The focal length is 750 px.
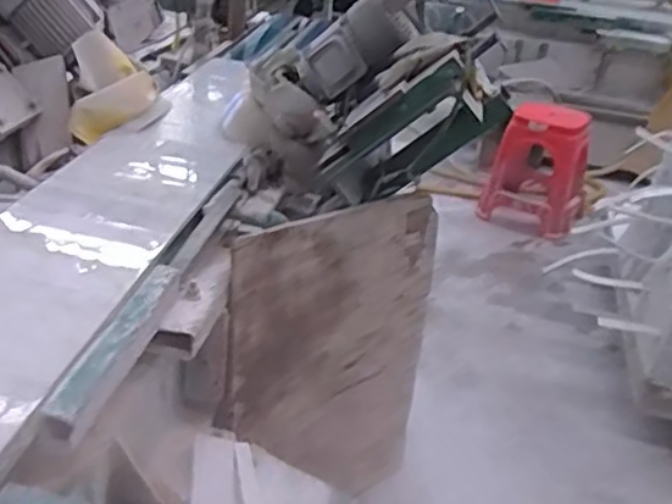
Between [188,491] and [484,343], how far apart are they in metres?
1.351

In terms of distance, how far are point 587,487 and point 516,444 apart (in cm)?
19.8

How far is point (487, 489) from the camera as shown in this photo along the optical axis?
1.829 metres

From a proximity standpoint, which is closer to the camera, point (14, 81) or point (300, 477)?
point (300, 477)

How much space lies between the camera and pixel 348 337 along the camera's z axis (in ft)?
5.059

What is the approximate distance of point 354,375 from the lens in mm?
1594

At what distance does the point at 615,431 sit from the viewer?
207.4 cm

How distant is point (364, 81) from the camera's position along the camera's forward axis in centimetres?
148.8

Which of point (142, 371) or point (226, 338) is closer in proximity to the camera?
point (142, 371)

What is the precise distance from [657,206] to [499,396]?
27.27 inches

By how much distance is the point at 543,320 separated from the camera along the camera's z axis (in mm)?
2544

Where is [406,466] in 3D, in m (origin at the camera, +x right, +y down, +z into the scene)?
(0.171, 0.525, 1.859)

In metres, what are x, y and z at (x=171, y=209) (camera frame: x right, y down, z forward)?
(-0.292, -0.076, 1.305)

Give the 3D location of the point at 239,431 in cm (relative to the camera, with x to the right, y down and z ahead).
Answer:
(-18.3, 33.7, 140.7)

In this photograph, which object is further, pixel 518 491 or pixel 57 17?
pixel 518 491

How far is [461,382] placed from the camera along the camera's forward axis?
2192 mm

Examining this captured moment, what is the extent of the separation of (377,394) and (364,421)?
67 mm

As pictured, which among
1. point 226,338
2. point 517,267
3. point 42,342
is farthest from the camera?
point 517,267

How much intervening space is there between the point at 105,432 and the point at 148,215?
1.284ft

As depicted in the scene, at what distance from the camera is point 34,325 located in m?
0.997

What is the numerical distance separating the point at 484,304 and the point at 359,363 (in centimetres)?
110.3

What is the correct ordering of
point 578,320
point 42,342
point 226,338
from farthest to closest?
point 578,320, point 226,338, point 42,342

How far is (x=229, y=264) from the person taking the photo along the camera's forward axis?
1.271 meters
